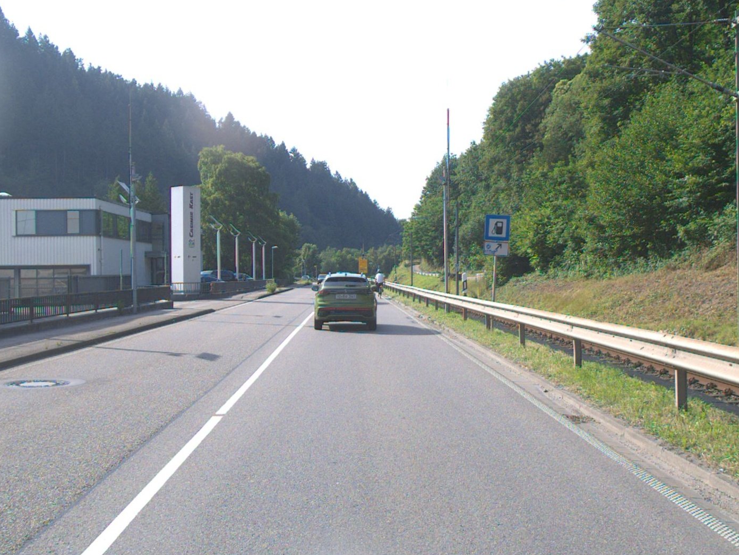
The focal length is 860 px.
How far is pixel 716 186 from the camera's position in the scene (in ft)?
113

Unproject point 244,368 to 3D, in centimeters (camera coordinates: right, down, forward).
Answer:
(-201, 139, 1383)

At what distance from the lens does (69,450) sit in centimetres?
737

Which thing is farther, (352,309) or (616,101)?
(616,101)

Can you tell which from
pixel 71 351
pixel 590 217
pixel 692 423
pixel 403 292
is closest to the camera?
pixel 692 423

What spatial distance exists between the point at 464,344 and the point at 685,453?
1194 centimetres

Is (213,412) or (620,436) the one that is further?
(213,412)

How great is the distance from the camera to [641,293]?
36.3 meters

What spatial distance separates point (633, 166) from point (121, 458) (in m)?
36.4

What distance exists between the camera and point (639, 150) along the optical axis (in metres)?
39.1

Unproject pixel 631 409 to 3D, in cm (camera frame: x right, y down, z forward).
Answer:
(277, 133, 907)

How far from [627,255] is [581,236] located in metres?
6.72

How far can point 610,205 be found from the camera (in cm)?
4157

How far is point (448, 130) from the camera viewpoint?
96.3ft

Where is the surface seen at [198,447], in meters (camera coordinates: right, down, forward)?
(-1.51, 1.43, 7.57)

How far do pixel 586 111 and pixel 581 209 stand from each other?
36.5 feet

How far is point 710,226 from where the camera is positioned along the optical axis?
34209mm

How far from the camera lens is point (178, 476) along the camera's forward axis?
648 cm

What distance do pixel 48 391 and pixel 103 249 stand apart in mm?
46193

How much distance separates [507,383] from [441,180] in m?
17.6

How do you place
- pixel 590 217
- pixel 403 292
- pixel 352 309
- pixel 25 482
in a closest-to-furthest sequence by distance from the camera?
pixel 25 482
pixel 352 309
pixel 590 217
pixel 403 292

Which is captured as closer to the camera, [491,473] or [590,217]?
[491,473]

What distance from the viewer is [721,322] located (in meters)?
24.8
